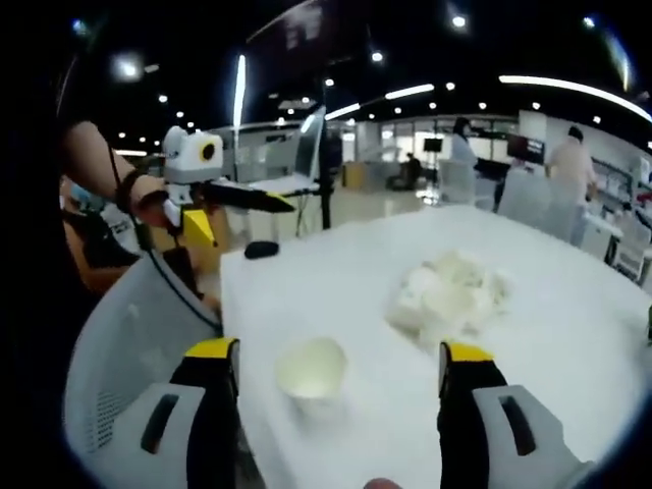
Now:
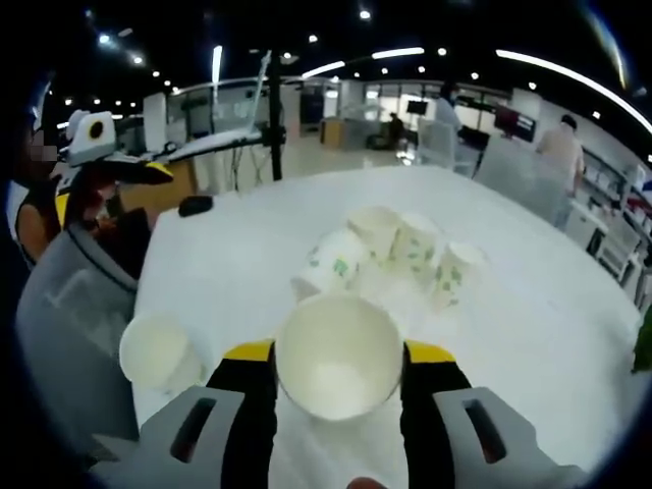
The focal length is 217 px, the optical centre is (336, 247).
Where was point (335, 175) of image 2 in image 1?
[382, 222]
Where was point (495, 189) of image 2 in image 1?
[516, 220]
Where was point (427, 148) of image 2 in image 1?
[447, 185]
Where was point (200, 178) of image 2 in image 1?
[233, 224]
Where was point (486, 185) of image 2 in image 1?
[508, 217]
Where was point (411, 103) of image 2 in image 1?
[426, 141]
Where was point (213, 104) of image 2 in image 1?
[234, 148]
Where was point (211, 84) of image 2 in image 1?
[232, 127]
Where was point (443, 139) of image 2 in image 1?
[462, 176]
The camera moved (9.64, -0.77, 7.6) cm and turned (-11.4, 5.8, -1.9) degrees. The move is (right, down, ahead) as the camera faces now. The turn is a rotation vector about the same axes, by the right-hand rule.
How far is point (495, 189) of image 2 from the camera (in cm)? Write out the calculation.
In image 1: (516, 220)
Lens distortion: too large to triangulate
Depth by eye ≈ 75.0 cm
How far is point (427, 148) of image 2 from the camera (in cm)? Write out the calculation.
In image 1: (447, 185)
Lens distortion: too large to triangulate
Depth by eye ≈ 181.1 cm
